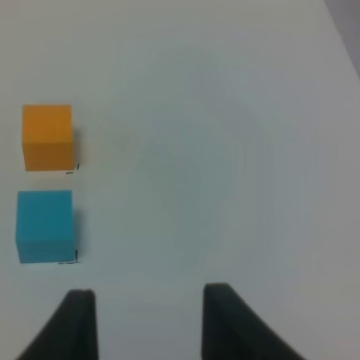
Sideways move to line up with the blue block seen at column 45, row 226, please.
left 6.0 centimeters
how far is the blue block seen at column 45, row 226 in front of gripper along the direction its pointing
approximately 21.8 centimeters
